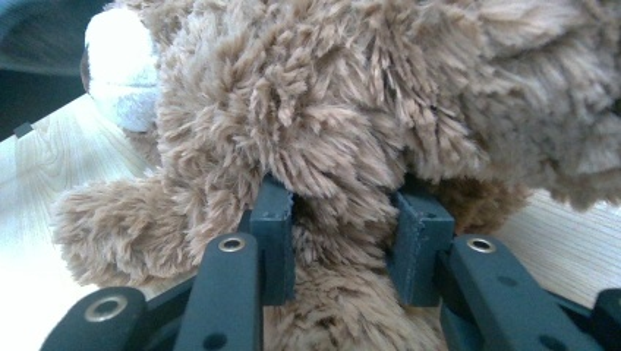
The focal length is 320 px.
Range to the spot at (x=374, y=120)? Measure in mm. 78 millimetres.
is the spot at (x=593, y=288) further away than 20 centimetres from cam No.
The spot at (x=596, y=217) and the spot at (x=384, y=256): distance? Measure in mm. 99 millimetres.
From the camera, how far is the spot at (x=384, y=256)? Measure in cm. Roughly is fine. 9 centimetres.
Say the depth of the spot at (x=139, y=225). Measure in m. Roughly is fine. 0.11 metres.
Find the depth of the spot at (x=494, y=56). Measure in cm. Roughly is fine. 7 centimetres.
